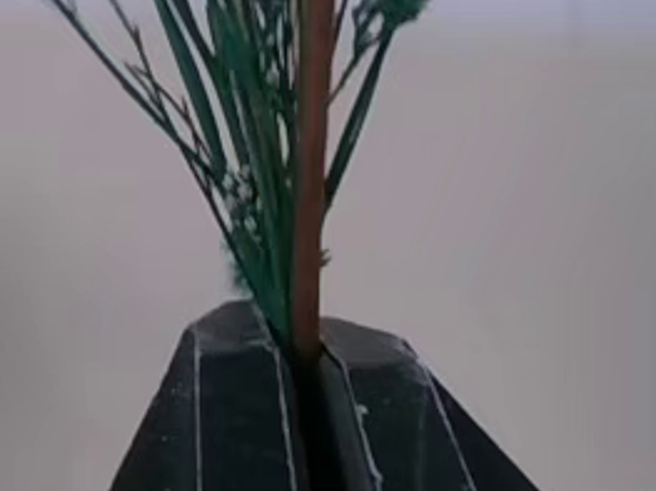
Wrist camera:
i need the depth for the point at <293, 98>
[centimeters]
8.6 cm
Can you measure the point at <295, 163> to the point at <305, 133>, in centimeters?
0.3 cm
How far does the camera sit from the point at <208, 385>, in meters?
0.076 m
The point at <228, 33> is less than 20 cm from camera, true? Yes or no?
Yes
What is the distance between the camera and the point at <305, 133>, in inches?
3.3 in
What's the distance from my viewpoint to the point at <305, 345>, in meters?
0.085 m
